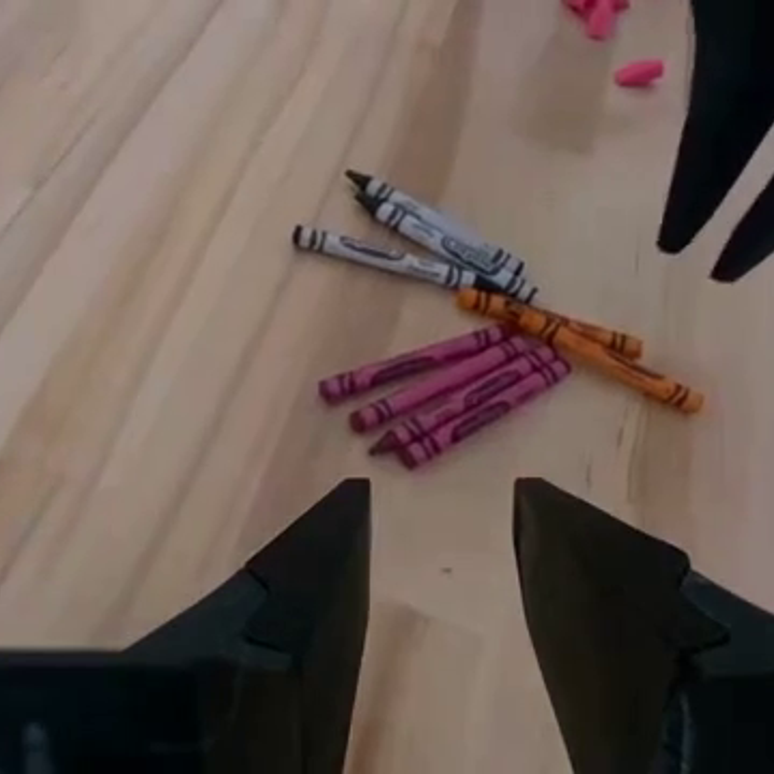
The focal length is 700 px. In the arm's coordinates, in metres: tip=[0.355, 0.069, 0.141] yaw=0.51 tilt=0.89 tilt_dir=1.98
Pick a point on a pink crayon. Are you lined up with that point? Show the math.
Pink crayon: at (413, 396)
Going straight down, the gripper lands at: (368, 670)
Error right in the image ≈ 0.015 m
Error up in the image ≈ 0.098 m
Image right, in the arm's axes = (cos(yaw), sin(yaw)) = (cos(0.51), sin(0.51)) = (0.873, 0.488)
Image up, in the arm's axes = (-sin(yaw), cos(yaw)) = (-0.488, 0.873)
Move = error right × image right + error up × image up = 0.015 × (0.873, 0.488) + 0.098 × (-0.488, 0.873) = (-0.035, 0.093) m
Goal = tip + move = (0.355, 0.069) + (-0.035, 0.093) = (0.320, 0.162) m
Length of the move = √((-0.035)² + 0.093²) = 0.099 m
Lined up (within 0.02 m)? 0.099 ≥ 0.02, so no
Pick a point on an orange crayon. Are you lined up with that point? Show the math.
Orange crayon: at (542, 325)
Going straight down, the gripper lands at: (368, 670)
Error right in the image ≈ 0.069 m
Error up in the image ≈ 0.134 m
Image right, in the arm's axes = (cos(yaw), sin(yaw)) = (cos(0.51), sin(0.51)) = (0.873, 0.488)
Image up, in the arm's axes = (-sin(yaw), cos(yaw)) = (-0.488, 0.873)
Move = error right × image right + error up × image up = 0.069 × (0.873, 0.488) + 0.134 × (-0.488, 0.873) = (-0.005, 0.151) m
Goal = tip + move = (0.355, 0.069) + (-0.005, 0.151) = (0.350, 0.220) m
Length of the move = √((-0.005)² + 0.151²) = 0.151 m
Lined up (within 0.02 m)? 0.151 ≥ 0.02, so no
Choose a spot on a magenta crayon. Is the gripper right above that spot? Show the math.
Magenta crayon: at (441, 353)
Going straight down, the gripper lands at: (368, 670)
Error right in the image ≈ 0.026 m
Error up in the image ≈ 0.118 m
Image right, in the arm's axes = (cos(yaw), sin(yaw)) = (cos(0.51), sin(0.51)) = (0.873, 0.488)
Image up, in the arm's axes = (-sin(yaw), cos(yaw)) = (-0.488, 0.873)
Move = error right × image right + error up × image up = 0.026 × (0.873, 0.488) + 0.118 × (-0.488, 0.873) = (-0.035, 0.116) m
Goal = tip + move = (0.355, 0.069) + (-0.035, 0.116) = (0.320, 0.185) m
Length of the move = √((-0.035)² + 0.116²) = 0.121 m
Lined up (within 0.02 m)? 0.121 ≥ 0.02, so no
